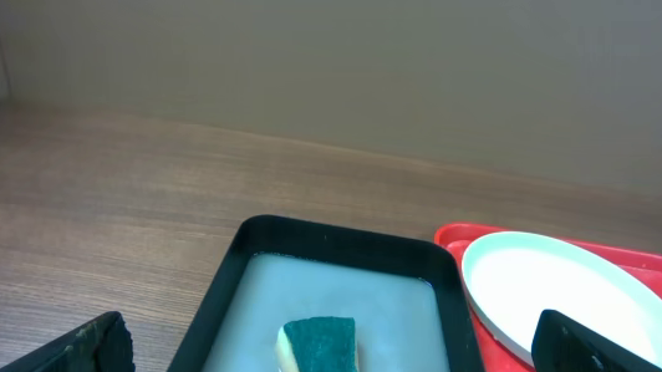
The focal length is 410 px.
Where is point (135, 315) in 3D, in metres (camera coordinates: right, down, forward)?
(-0.146, 0.096, 0.299)

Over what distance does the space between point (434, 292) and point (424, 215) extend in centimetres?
13.8

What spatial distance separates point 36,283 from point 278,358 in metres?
0.202

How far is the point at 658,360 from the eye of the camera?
1.039 feet

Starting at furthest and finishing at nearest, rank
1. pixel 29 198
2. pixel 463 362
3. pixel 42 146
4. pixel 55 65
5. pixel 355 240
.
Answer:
pixel 55 65
pixel 42 146
pixel 29 198
pixel 355 240
pixel 463 362

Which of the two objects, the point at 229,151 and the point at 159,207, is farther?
the point at 229,151

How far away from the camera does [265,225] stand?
363 mm

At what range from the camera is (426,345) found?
0.307m

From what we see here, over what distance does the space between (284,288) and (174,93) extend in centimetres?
40.7

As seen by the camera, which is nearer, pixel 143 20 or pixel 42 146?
pixel 42 146

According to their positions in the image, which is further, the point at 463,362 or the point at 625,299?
the point at 625,299

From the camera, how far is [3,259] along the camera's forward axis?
330 millimetres

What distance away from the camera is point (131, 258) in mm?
351

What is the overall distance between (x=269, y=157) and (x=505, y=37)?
354 millimetres

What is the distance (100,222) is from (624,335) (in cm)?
48.7

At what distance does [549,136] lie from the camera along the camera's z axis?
0.591 meters

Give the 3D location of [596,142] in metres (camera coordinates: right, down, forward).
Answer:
(0.391, -0.064, 0.588)

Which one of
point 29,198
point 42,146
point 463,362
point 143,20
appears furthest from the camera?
point 143,20

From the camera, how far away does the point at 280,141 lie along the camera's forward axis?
2.004ft

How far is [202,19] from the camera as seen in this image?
559 mm

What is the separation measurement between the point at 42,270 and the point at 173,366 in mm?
180

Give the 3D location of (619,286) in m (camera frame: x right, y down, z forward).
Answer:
(0.278, 0.097, 0.384)

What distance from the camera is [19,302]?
11.58 inches
